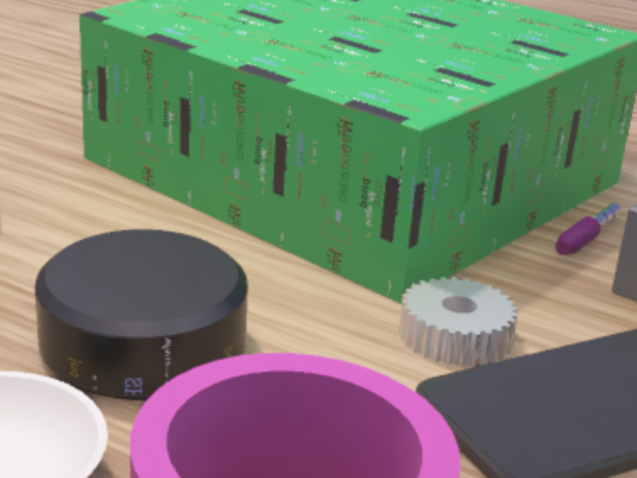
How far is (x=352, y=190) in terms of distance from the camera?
1.707 feet

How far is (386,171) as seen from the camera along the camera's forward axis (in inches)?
19.85

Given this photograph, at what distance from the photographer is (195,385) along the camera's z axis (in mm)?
371

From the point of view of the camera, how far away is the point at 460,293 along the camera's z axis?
504 millimetres

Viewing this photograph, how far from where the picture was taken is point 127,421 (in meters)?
0.43

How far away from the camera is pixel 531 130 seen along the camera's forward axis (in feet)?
1.83
